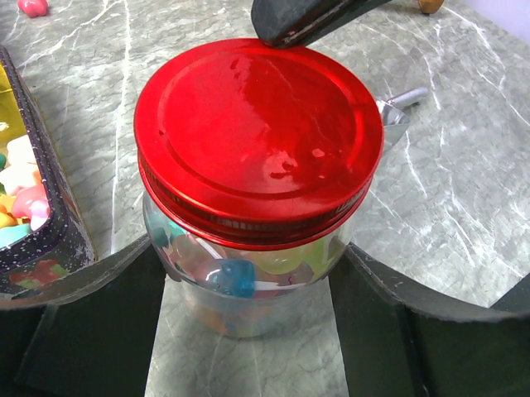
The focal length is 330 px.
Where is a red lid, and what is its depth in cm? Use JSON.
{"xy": [260, 136], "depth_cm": 7.6}
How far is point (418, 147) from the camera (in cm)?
26.3
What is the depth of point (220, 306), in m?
0.115
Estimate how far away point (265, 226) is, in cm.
6.9
